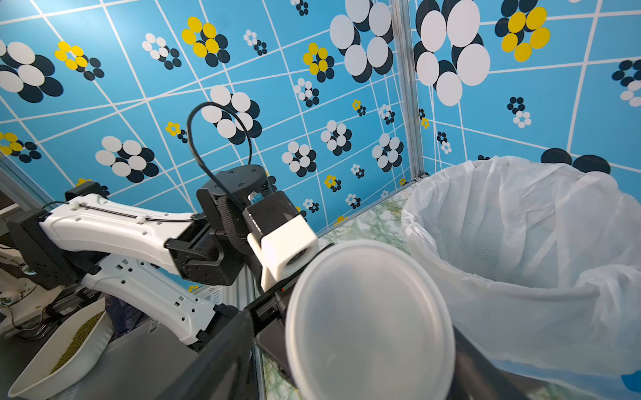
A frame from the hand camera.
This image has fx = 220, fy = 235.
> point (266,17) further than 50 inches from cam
nope
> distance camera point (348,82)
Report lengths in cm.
68.8 centimetres
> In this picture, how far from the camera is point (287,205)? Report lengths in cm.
15.4 centimetres
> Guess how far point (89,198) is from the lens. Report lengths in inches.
12.1 inches
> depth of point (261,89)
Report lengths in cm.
60.1 centimetres
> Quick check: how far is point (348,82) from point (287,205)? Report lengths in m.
0.633 metres
